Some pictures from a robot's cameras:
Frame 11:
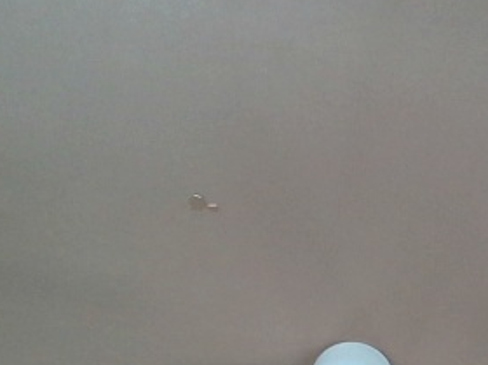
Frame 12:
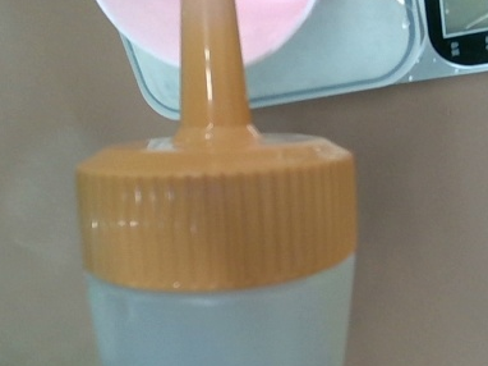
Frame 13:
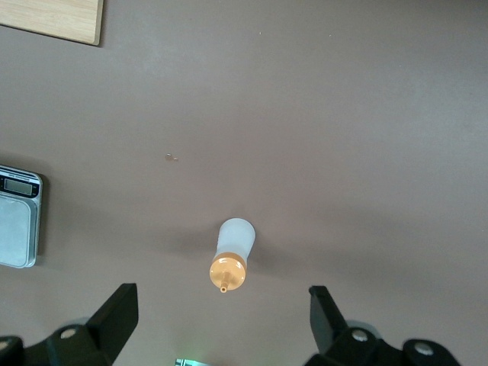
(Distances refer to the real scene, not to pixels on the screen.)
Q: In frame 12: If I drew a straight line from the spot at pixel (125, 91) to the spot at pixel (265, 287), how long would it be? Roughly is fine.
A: Approximately 10 inches.
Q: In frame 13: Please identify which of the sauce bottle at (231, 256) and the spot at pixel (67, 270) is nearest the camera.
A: The sauce bottle at (231, 256) is nearer.
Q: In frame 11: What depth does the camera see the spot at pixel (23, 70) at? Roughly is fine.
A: Roughly 24 inches.
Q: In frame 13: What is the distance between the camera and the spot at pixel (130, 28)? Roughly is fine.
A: Estimated at 20 inches.
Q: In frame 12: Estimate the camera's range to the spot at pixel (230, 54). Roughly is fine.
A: That's 4 inches.
